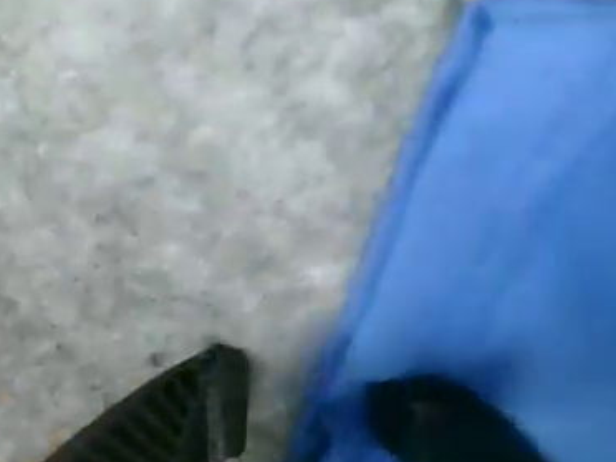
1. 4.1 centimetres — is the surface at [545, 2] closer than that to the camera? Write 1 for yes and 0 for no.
0
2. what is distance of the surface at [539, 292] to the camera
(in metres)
0.102 metres
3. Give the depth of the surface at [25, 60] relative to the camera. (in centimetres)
9.2 centimetres
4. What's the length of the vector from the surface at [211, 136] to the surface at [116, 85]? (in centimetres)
1.3 centimetres
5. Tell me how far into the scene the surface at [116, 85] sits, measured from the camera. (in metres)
0.093 metres
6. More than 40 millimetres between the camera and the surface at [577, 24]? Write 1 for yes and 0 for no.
1
